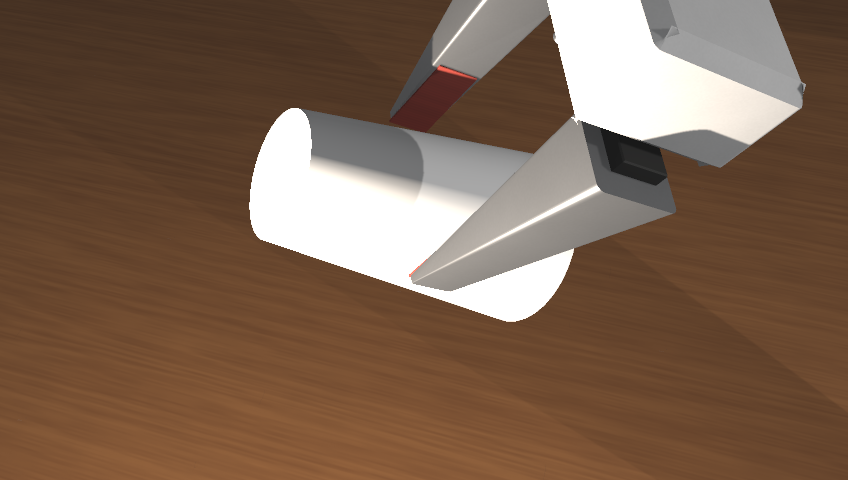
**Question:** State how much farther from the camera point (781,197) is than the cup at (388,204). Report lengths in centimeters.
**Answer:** 63.1 cm

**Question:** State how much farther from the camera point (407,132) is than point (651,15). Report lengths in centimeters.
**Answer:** 12.7 cm

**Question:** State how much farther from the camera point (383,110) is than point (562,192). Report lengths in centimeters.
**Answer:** 82.9 cm

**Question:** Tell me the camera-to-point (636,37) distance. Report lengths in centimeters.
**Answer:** 27.7 cm

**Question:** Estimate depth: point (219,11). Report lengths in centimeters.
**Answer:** 132.3 cm

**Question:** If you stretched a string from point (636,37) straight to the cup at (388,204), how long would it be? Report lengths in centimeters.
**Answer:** 13.1 cm

